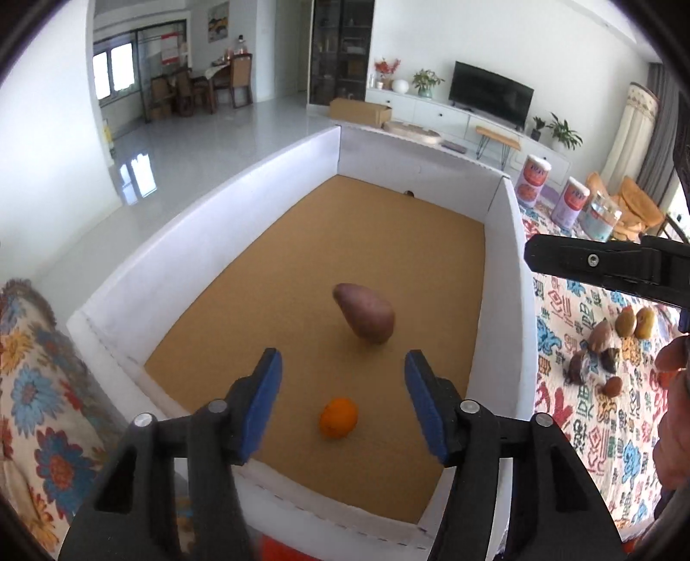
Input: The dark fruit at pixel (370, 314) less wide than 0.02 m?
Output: No
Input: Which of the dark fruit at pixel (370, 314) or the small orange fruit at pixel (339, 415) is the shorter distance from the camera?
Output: small orange fruit
